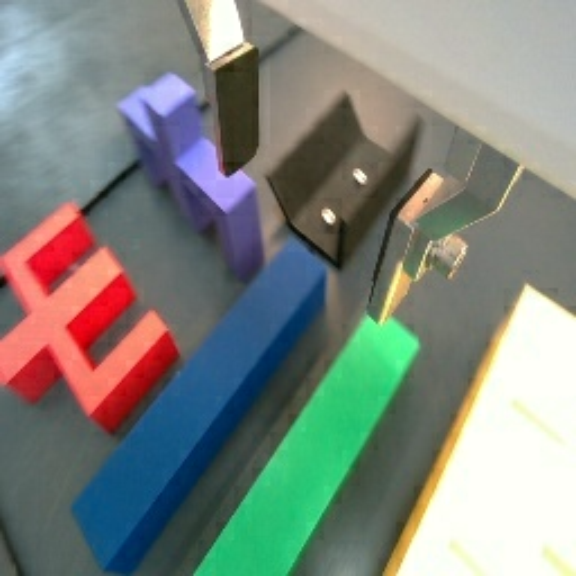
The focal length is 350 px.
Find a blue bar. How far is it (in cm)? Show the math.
Pixel: (136, 496)
Edges: (171, 384), (233, 429)
Span in pixels = √((233 − 171)² + (429 − 384)²) = 77 px
True span ≈ 4.9 cm
Depth = focal length × true span / span in pixels = 350 × 4.9 / 77 = 22.3 cm
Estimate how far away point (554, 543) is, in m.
0.170
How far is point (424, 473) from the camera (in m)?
0.234
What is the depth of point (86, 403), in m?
0.238
